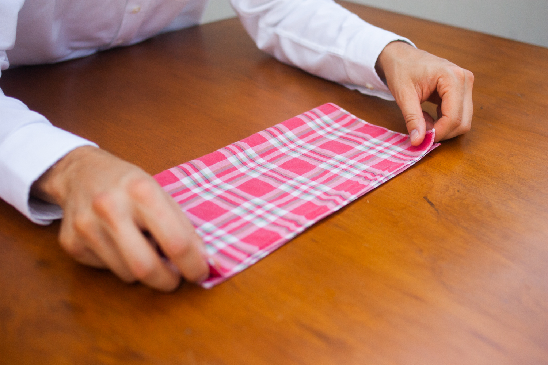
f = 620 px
camera depth of point (115,257) - 21.2 in
the plaid napkin camera distance - 26.0 in
the shirt cuff at (368,60) distance to camera - 34.3 in
point (87,307) distance from lens - 20.8 in
point (506,184) camera distance - 26.6 in
distance between the shirt cuff at (368,60) and the plaid napkin at (283,181) - 11.7 in
